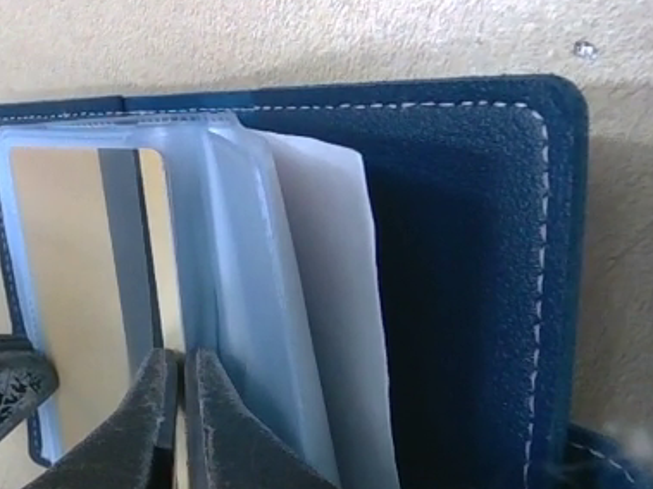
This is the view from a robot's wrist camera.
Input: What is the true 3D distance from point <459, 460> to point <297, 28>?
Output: approx 76 mm
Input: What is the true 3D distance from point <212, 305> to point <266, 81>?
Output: approx 42 mm
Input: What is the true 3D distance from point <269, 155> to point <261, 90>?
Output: approx 12 mm
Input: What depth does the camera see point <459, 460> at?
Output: Somewhere near 118 mm.
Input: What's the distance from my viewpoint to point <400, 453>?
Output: Roughly 124 mm.
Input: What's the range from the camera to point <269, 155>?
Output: Roughly 125 mm.
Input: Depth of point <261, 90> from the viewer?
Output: I'd estimate 128 mm.
